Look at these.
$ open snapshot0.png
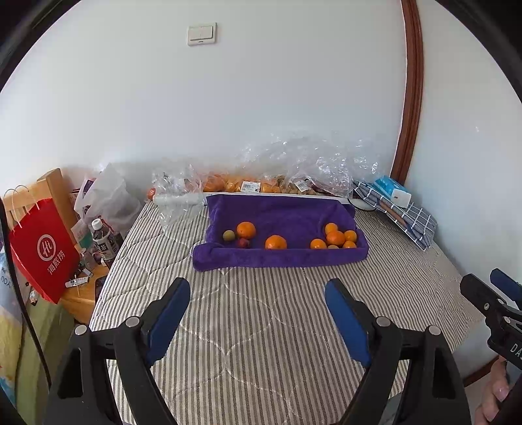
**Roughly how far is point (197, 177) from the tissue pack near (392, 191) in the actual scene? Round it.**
Estimated: 59 cm.

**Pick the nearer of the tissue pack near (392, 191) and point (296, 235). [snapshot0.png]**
Point (296, 235) is the nearer one.

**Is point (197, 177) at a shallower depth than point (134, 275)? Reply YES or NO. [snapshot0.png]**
NO

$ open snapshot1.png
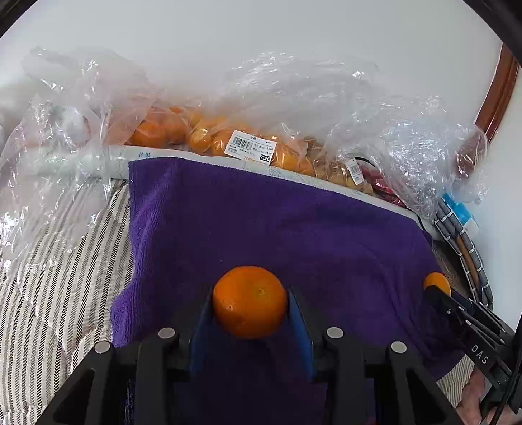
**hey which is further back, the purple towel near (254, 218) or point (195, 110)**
I think point (195, 110).

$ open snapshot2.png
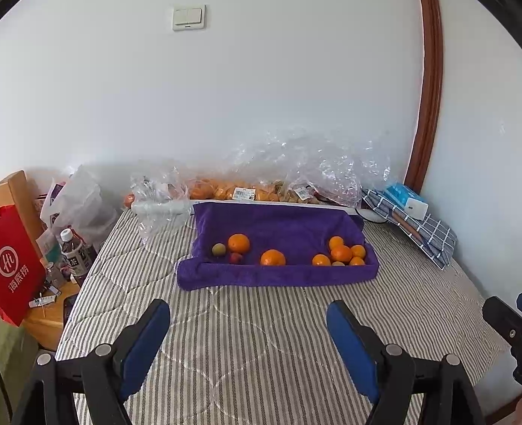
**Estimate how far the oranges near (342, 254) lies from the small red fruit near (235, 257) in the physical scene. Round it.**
Somewhere around 19 cm.

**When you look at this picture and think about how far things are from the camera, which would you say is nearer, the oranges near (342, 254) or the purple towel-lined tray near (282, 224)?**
The oranges, I think.

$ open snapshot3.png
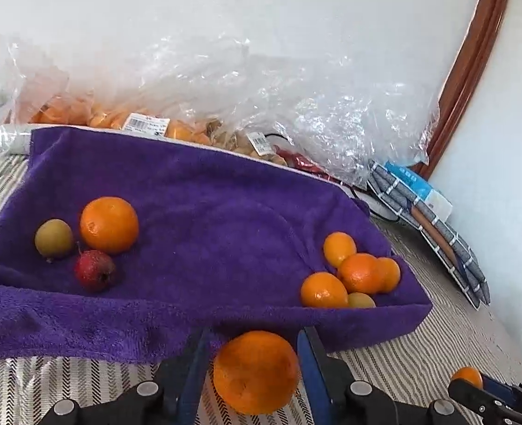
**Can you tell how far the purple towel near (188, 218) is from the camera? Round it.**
Roughly 23 cm.

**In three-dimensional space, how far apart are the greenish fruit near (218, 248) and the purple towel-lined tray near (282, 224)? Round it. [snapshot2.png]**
Just about 17 cm.

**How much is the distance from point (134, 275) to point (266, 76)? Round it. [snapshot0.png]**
The distance is about 64 cm.

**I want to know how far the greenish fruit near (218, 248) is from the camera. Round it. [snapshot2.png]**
Roughly 41 cm.

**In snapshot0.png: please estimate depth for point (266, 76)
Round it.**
Looks like 49 cm.

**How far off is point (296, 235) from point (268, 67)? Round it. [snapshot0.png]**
Around 51 cm, point to point.

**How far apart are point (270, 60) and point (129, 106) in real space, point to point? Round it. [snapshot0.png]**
48 cm or so.

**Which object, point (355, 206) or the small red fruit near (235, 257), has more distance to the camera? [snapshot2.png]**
Point (355, 206) is farther.

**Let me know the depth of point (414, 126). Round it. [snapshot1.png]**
Point (414, 126) sits about 27 cm away.

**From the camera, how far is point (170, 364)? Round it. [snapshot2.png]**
The depth is 23 cm.

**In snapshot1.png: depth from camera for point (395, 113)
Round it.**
About 29 cm.

